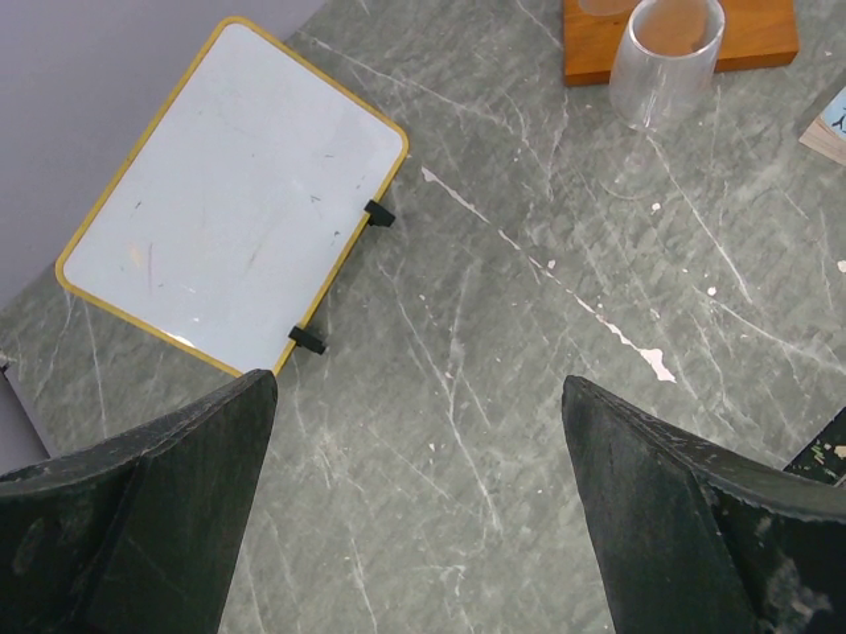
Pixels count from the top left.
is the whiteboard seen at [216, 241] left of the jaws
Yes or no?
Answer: Yes.
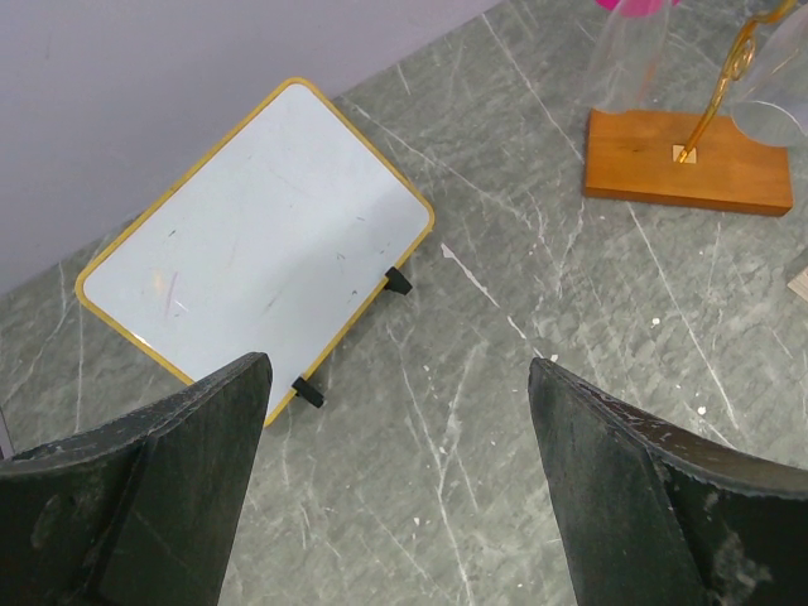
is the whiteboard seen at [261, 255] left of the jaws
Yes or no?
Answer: Yes.
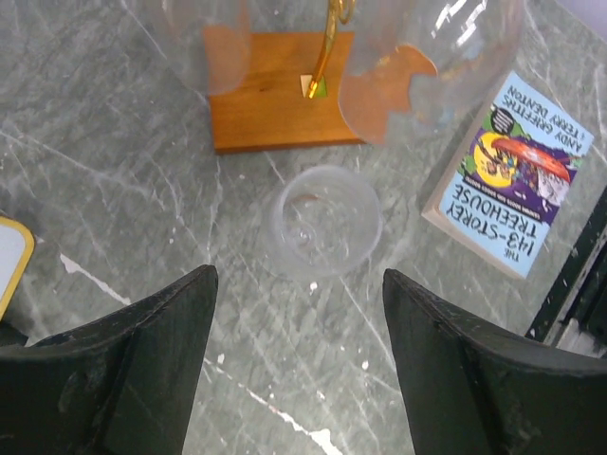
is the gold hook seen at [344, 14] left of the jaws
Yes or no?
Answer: No.
